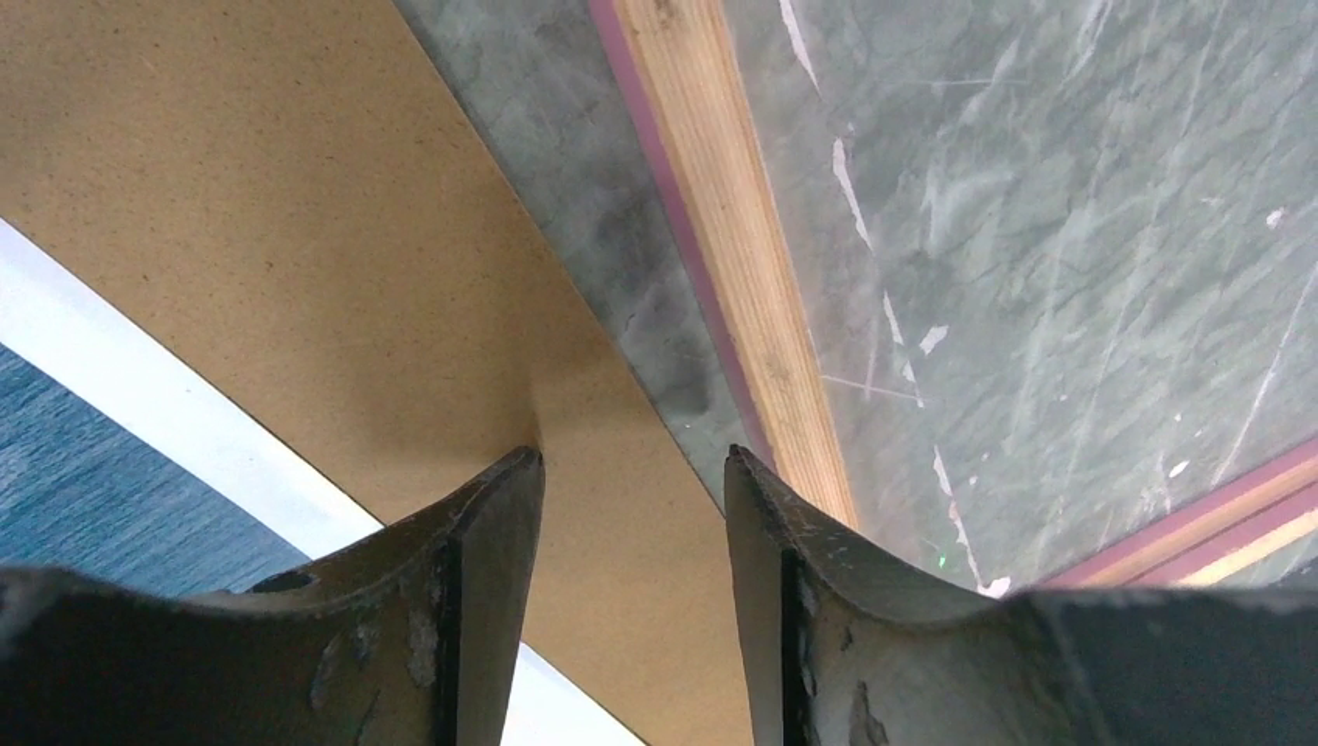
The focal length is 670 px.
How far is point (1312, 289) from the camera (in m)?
0.21
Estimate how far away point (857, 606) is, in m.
0.06
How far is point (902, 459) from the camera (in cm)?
19.3
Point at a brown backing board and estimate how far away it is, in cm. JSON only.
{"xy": [249, 174], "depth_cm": 10.7}
